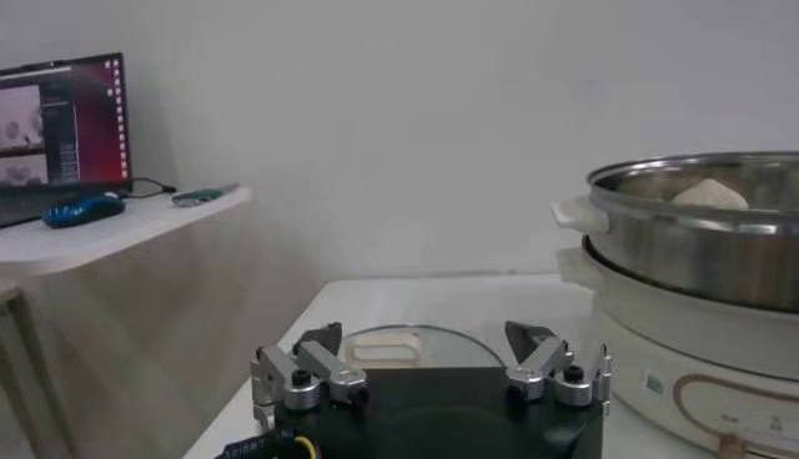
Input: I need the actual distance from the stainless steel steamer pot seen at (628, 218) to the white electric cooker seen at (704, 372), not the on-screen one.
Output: approx 13.3 cm
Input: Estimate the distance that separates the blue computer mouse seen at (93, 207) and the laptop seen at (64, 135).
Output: 36.9 cm
